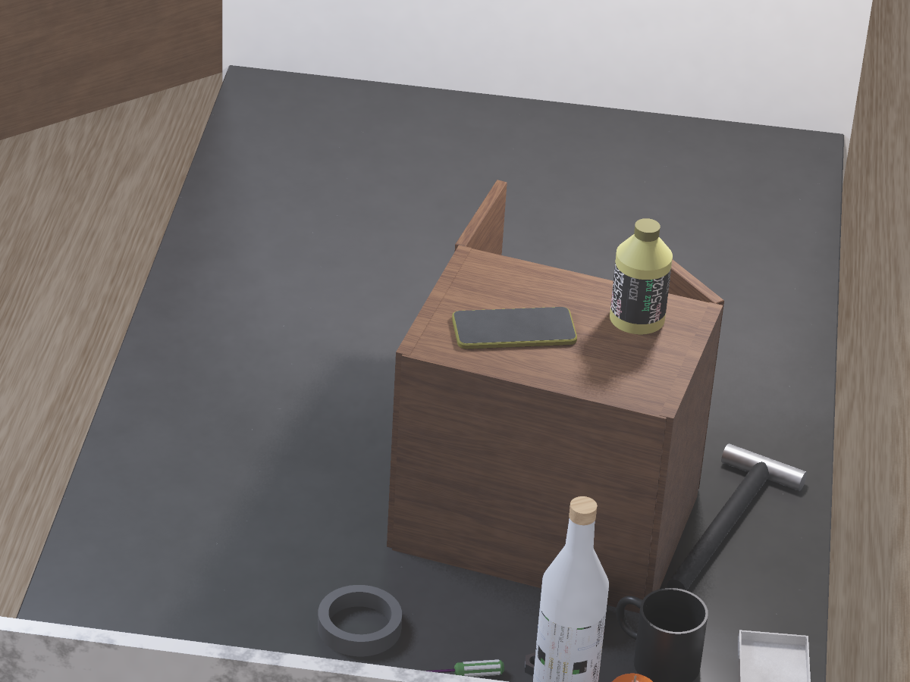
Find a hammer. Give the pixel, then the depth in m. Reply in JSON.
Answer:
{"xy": [735, 506], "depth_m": 3.523}

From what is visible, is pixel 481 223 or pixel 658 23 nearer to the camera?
pixel 481 223

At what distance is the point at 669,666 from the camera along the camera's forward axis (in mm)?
3265

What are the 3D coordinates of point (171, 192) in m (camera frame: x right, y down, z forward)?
(-0.567, -0.296, 5.513)

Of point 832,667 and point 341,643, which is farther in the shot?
point 832,667

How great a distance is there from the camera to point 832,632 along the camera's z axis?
4.570 m

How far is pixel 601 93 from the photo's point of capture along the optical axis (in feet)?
14.159

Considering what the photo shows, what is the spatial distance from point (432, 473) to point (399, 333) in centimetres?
49.1

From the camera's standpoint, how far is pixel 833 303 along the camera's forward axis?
3.935m

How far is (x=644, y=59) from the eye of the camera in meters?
4.270

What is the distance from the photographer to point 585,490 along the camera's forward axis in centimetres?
330.5

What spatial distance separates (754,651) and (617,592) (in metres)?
0.182

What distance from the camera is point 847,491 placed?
4.867m

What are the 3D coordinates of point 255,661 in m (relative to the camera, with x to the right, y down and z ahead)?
(-0.210, 0.338, 2.905)

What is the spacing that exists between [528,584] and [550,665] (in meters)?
0.248

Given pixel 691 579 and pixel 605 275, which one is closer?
pixel 691 579

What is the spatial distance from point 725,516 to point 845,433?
1.540 metres

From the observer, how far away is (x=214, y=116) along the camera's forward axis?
4.250m
